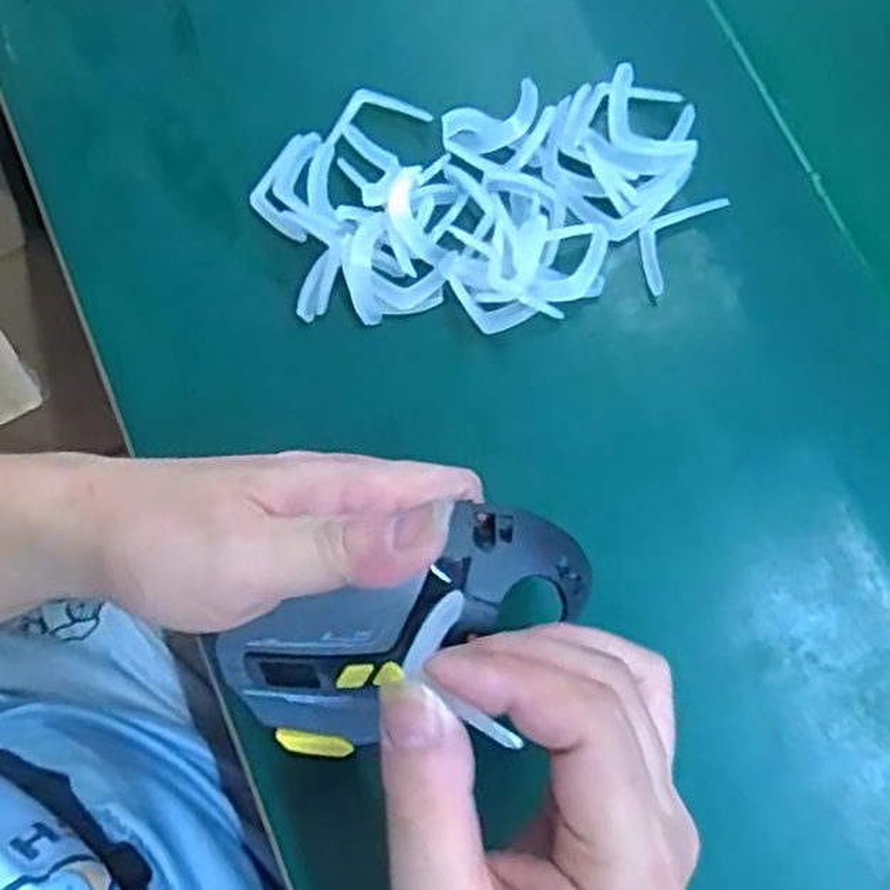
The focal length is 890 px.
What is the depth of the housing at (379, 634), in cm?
27.6
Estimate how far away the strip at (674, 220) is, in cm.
36.0
